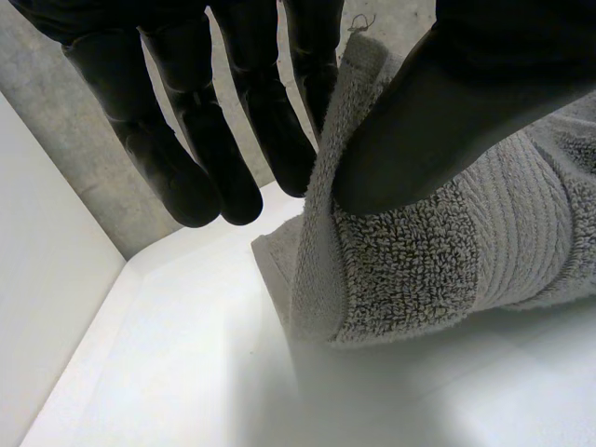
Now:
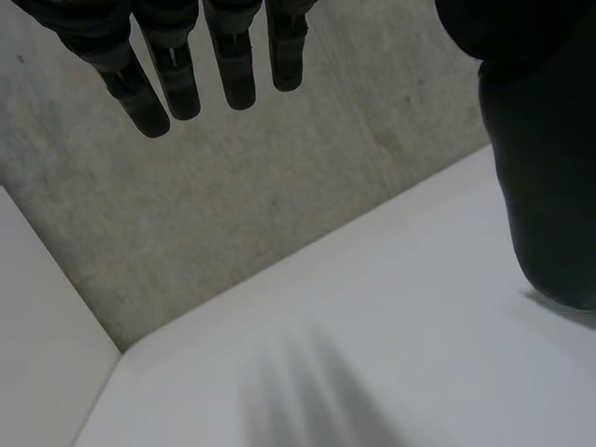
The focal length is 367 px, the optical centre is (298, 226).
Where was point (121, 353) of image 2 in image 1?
[125, 260]
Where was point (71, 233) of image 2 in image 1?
[71, 142]
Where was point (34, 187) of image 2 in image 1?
[31, 92]
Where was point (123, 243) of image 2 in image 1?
[123, 154]
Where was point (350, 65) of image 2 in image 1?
out of view
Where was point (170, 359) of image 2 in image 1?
[172, 262]
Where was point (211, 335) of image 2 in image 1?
[210, 242]
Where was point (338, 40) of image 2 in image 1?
out of view
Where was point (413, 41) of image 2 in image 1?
out of view
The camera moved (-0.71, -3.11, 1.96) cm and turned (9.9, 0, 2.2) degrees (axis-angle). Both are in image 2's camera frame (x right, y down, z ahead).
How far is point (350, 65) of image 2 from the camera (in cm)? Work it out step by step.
Same point in image 1: out of view, so can't triangulate
Depth by eye ≈ 63.8 cm
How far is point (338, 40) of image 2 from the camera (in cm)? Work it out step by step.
Same point in image 1: out of view, so can't triangulate
Depth by eye ≈ 62.6 cm
